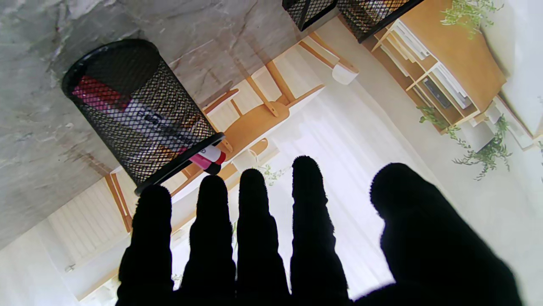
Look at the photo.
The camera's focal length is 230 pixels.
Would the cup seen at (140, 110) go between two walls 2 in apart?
nope
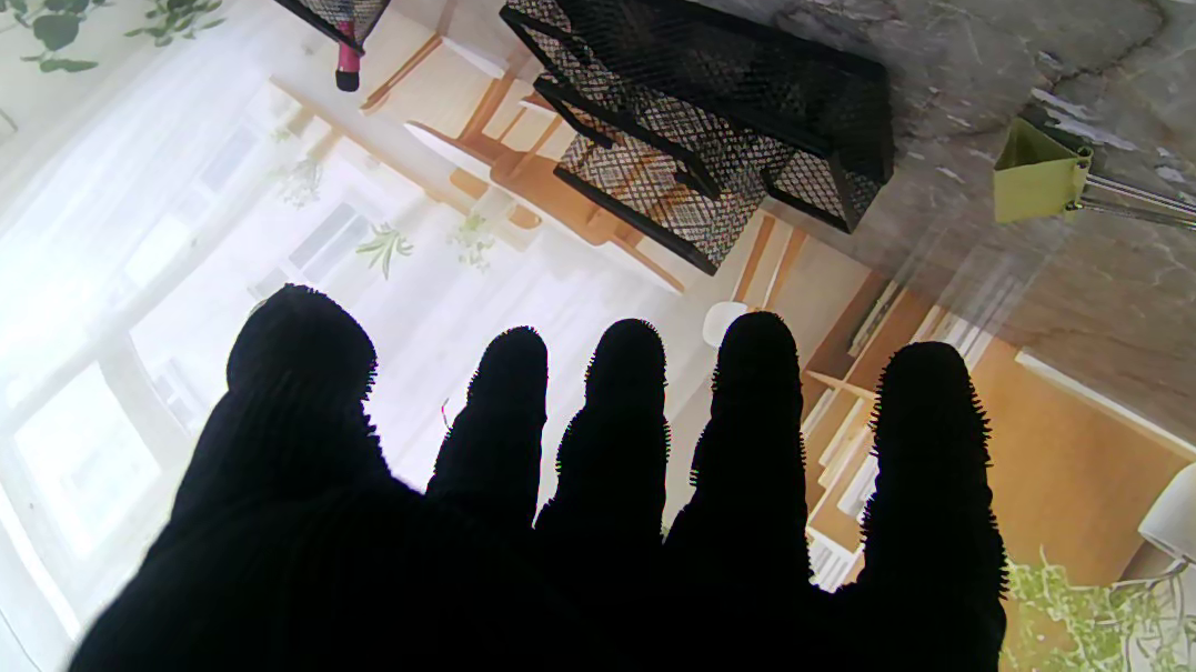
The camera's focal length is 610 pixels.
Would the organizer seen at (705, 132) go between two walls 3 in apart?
nope
